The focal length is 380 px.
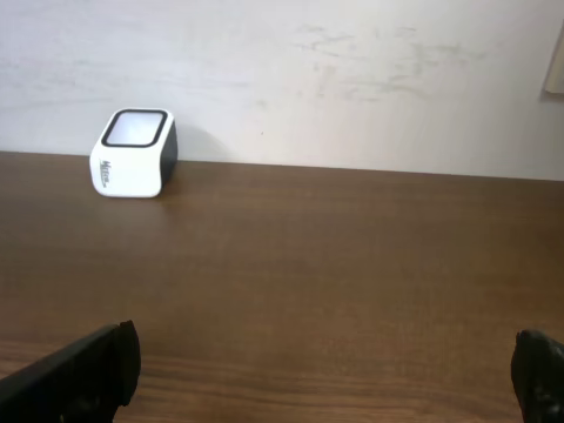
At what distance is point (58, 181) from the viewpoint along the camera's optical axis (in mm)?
579

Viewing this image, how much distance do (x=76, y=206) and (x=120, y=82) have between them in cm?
20.7

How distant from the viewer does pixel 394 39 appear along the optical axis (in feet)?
1.695

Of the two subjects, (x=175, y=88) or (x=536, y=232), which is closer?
(x=536, y=232)

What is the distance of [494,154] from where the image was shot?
57.8 cm

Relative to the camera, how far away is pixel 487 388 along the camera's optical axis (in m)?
0.269

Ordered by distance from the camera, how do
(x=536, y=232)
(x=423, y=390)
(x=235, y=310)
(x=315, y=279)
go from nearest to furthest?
(x=423, y=390)
(x=235, y=310)
(x=315, y=279)
(x=536, y=232)

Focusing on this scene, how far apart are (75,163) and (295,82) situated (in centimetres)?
37.3

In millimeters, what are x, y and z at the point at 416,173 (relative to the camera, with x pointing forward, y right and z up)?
(611, 223, 63)

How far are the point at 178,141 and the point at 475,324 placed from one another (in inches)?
19.98

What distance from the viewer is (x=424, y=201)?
1.725ft

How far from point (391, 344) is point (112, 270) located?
280 mm

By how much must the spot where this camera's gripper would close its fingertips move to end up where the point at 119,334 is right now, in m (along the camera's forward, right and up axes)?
(0.000, -0.047, 0.005)

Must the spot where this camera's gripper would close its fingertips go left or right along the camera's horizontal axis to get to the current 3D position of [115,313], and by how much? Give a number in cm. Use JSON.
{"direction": "left", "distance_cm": 15.2}

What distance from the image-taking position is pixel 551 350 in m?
0.075

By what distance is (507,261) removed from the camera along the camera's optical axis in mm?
403

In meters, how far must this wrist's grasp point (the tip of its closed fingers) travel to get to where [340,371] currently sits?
0.214

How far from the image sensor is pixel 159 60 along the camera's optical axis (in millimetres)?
574

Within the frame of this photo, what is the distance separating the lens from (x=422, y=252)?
16.55 inches

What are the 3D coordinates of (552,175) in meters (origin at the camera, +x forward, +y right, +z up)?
(0.583, 0.444, 0.059)

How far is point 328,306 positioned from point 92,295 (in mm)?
217

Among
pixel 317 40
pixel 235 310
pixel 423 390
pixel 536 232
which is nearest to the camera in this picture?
pixel 423 390

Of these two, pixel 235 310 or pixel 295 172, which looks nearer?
pixel 235 310

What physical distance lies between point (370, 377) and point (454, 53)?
1.491 feet

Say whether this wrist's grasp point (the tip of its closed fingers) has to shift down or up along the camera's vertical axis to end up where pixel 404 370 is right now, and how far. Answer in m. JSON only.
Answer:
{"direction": "down", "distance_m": 0.088}

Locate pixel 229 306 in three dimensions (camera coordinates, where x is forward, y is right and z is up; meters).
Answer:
(0.350, -0.046, -0.086)

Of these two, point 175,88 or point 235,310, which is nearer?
point 235,310
